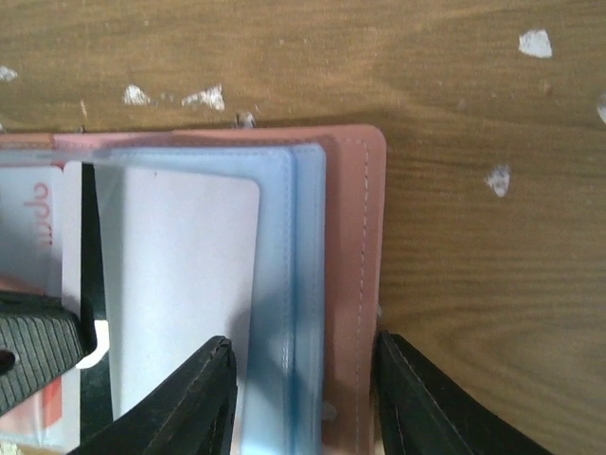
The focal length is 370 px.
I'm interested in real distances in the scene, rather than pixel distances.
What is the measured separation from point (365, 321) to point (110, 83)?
0.101m

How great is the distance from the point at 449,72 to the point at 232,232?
6.6 centimetres

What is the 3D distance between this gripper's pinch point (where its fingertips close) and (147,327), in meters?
0.046

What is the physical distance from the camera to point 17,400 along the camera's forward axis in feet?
0.312

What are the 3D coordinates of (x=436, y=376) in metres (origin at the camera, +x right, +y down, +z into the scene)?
(0.025, 0.028, 0.069)

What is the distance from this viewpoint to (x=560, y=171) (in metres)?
0.084

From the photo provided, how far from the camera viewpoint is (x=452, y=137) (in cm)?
8.9

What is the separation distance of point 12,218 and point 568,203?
0.154m

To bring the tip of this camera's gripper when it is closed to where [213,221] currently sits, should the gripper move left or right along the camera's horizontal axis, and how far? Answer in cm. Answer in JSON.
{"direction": "left", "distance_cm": 2.4}

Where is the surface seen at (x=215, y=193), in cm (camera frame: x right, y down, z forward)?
(-2.3, -0.9, 9.6)

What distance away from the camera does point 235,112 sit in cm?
10.1

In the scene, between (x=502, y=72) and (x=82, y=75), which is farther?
(x=82, y=75)

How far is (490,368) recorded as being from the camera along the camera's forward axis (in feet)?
0.300

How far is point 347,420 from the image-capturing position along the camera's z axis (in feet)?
0.319

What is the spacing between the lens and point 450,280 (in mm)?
92

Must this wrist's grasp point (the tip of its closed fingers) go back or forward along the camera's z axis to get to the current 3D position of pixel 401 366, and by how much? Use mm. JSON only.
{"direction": "back", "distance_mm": 18}

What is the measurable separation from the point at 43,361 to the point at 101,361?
15 mm

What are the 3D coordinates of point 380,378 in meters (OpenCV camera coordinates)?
(0.019, 0.038, 0.093)

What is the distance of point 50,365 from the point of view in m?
0.099

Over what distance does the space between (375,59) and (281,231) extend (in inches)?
1.92

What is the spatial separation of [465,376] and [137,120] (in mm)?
115

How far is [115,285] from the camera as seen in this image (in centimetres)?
10.4

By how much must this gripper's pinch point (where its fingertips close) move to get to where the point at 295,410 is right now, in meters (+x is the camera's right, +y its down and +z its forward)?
(-0.003, 0.015, 0.002)
